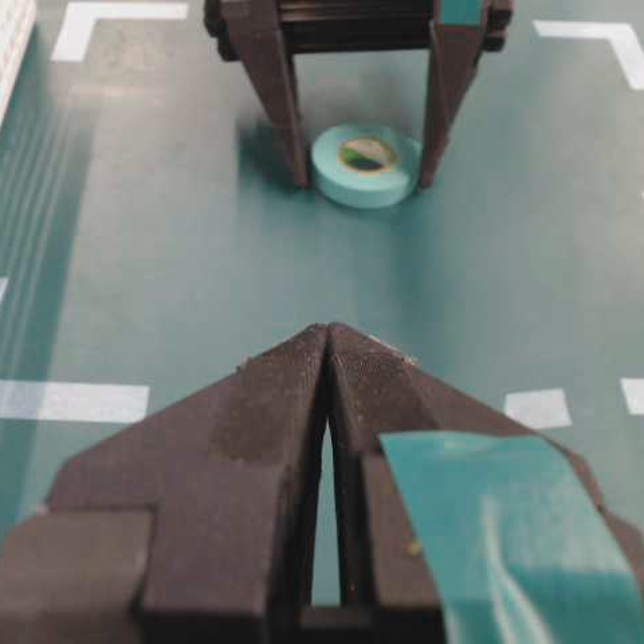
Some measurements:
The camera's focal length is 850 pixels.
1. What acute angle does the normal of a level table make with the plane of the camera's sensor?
49 deg
